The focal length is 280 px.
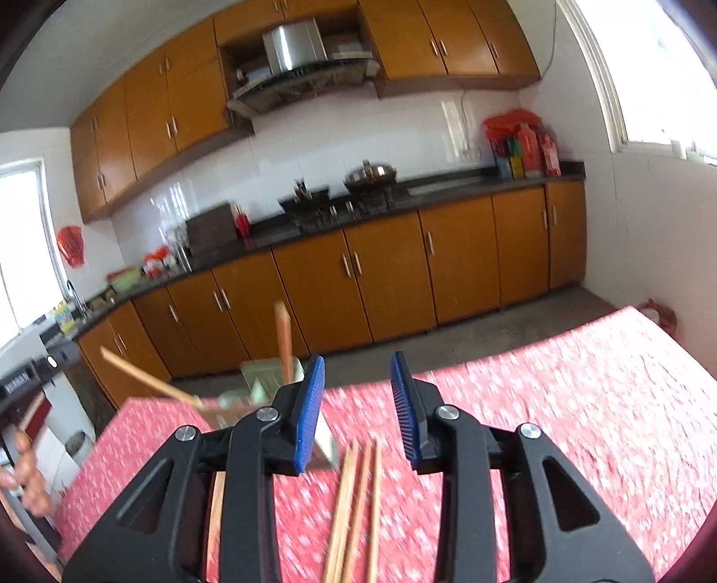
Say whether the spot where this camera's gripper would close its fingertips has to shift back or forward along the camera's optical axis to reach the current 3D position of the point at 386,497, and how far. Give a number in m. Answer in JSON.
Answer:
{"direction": "forward", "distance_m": 0.119}

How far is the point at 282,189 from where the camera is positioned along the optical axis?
1.78 meters

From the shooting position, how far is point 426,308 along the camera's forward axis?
1519 mm

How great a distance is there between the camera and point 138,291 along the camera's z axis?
1442mm

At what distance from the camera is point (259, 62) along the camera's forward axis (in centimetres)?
139.3

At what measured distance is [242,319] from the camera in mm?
1506

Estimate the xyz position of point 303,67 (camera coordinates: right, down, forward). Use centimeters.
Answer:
(-29.1, -119.2, 110.1)

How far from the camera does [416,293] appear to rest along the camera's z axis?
4.854 ft

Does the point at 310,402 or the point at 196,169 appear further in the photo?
the point at 196,169

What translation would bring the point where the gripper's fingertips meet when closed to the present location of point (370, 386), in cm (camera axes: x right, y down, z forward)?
(2.0, 12.0, 30.8)

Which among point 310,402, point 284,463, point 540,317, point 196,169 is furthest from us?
point 196,169

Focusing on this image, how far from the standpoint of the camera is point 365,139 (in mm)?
1668

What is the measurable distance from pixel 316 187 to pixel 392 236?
0.76 m

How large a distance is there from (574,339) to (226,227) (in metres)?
2.02

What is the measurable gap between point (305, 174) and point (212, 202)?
2.444 feet

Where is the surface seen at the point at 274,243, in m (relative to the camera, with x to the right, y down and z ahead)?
(-0.422, -0.243, 1.347)

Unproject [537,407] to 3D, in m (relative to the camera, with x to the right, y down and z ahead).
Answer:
(0.246, 0.159, 0.295)

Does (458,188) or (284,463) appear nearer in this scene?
(284,463)

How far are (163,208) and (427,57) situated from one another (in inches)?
86.51

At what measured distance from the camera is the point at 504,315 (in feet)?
5.07

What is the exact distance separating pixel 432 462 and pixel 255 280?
1.47 metres

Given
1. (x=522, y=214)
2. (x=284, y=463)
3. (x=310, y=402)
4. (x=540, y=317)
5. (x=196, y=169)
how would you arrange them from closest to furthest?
(x=284, y=463)
(x=310, y=402)
(x=522, y=214)
(x=540, y=317)
(x=196, y=169)

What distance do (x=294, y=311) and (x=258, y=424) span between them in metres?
1.46

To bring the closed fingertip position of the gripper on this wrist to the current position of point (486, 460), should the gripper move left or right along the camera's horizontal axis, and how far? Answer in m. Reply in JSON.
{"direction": "right", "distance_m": 0.032}

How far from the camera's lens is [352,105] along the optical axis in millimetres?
1578

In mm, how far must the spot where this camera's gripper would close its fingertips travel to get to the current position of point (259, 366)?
216

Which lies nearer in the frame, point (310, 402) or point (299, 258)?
point (310, 402)
